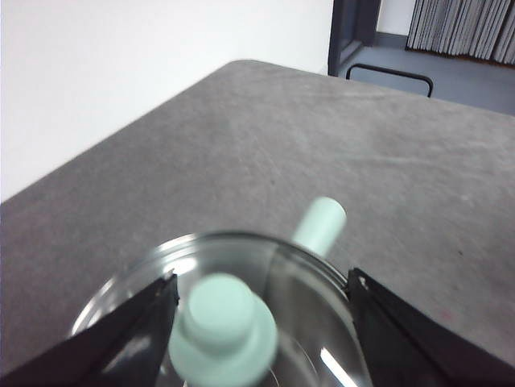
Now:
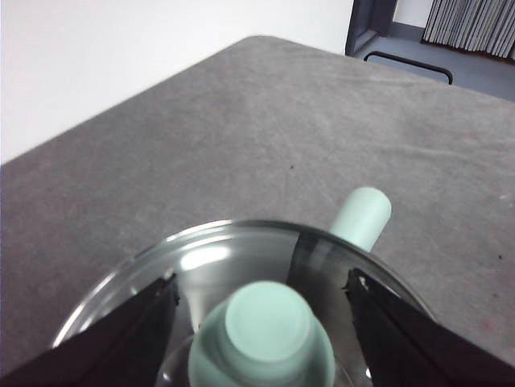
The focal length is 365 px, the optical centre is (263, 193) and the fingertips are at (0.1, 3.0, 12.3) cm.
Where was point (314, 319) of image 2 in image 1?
[259, 302]
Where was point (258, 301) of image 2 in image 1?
[213, 290]
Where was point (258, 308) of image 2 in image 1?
[213, 294]
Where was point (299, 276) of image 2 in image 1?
[267, 278]
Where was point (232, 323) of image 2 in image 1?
[194, 306]
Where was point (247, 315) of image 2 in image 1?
[204, 300]
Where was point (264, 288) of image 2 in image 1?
[218, 280]
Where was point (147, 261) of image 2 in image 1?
[141, 268]
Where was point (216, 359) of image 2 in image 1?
[188, 337]
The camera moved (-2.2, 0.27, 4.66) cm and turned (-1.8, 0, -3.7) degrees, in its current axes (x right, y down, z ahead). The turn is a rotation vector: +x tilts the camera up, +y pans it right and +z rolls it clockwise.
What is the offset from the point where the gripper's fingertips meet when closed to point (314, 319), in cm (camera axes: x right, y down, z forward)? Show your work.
Same point in image 1: (259, 302)
Lens distortion: small
With the camera's turn undone = (259, 302) rotated by (1.8, 0, 3.7) degrees = (252, 289)
Parallax in x = 252 − 314 = -62 px
Pixels from centre = 252 − 263 = -11 px
Depth = (focal length × move right − pixels from centre × move ahead) ÷ parallax = (365 × (-2.2) − (-11) × 4.66) ÷ (-62) = (-803 − (-51.26)) ÷ (-62) = -751.74 ÷ (-62) = 12.1 cm
Right of the camera = (x − centre x) × depth ÷ focal length = (314 − 263) × 12.1 ÷ 365 = 1.7 cm
Down from the camera = (y − centre y) × depth ÷ focal length = (319 − 193) × 12.1 ÷ 365 = 4.2 cm
From the fingertips = (right, down, depth) − fingertips = (1.7, 4.2, 12.1) − (0.1, 3.0, 12.3) = (1.6, 1.2, -0.2) cm
Is that point where the fingertips would close? maybe
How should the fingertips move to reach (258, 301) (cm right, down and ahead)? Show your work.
Same point in image 1: (213, 290)
Lens distortion: small
With the camera's turn undone = (213, 290) rotated by (1.8, 0, 3.7) degrees = (208, 274)
Parallax in x = 208 − 258 = -50 px
Pixels from centre = 208 − 263 = -55 px
Depth = (focal length × move right − pixels from centre × move ahead) ÷ parallax = (365 × (-2.2) − (-55) × 4.66) ÷ (-50) = (-803 − (-256.3)) ÷ (-50) = -546.7 ÷ (-50) = 10.9 cm
Right of the camera = (x − centre x) × depth ÷ focal length = (258 − 263) × 10.9 ÷ 365 = -0.1 cm
Down from the camera = (y − centre y) × depth ÷ focal length = (301 − 193) × 10.9 ÷ 365 = 3.2 cm
From the fingertips = (right, down, depth) − fingertips = (-0.1, 3.2, 10.9) − (0.1, 3.0, 12.3) = (-0.2, 0.2, -1.4) cm
Is that point where the fingertips would close? yes
